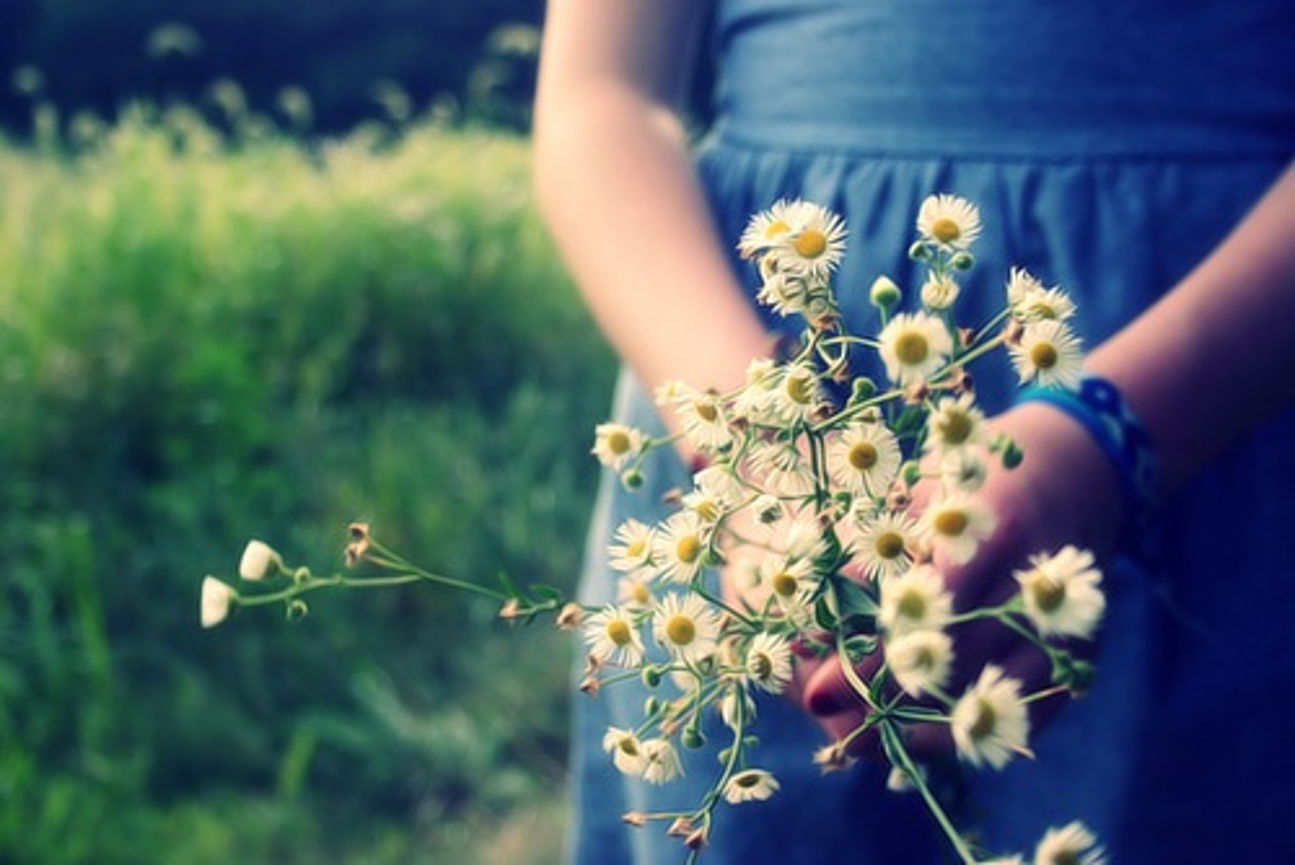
### Work out how far the white daisy flower at pixel column 990, row 721 is from the blue beaded bracelet at pixel column 1112, row 444. (in cm) Digits only.
24.2

### In this picture, how far from the camera is the blue beaded bracelet at pixel column 1112, row 444 in cm? Digits only.
74.2

### Compared with the spot at pixel column 835, row 488, is the spot at pixel column 905, row 146 closer to the camera? Reply YES or NO.
NO

### Calculate the distance from the spot at pixel column 835, row 488 to the spot at pixel column 905, row 146. (in cm) Digits only.
38.3

